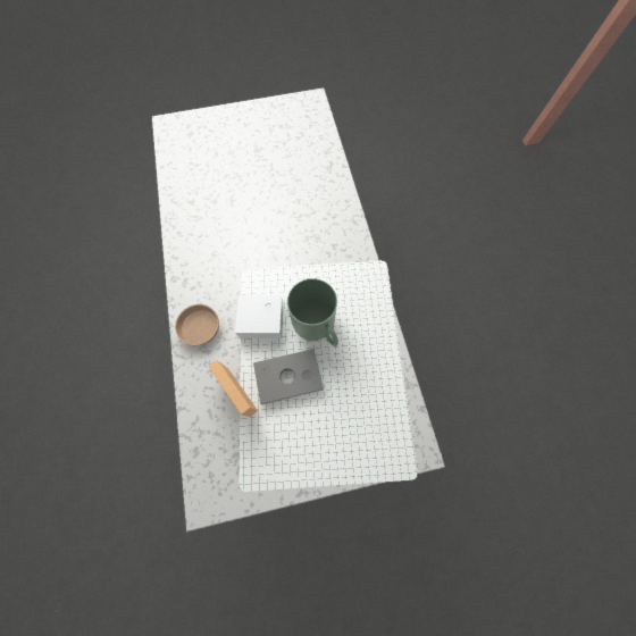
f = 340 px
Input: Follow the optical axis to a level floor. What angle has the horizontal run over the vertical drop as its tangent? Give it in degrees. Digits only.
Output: 19
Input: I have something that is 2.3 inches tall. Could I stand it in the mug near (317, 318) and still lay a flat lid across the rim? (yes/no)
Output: yes
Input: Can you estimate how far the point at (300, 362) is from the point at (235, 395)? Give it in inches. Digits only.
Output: 6.0
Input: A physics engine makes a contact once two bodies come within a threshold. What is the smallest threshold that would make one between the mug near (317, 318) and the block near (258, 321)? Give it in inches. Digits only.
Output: 0.8
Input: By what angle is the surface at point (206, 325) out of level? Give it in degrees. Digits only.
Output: 0
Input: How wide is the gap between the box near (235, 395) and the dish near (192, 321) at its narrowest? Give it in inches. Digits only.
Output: 2.7
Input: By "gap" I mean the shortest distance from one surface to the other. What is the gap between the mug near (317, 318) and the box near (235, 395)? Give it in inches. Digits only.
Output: 6.5
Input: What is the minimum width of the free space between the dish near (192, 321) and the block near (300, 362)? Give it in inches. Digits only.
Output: 4.2
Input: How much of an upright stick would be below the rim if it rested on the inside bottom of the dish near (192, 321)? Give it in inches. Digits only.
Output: 0.8
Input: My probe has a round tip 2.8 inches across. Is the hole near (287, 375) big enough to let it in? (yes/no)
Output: no
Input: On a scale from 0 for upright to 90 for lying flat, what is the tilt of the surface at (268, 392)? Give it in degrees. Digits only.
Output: 90
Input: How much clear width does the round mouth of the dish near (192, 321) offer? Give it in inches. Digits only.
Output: 3.6
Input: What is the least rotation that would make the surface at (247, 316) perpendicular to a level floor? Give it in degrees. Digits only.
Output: 90
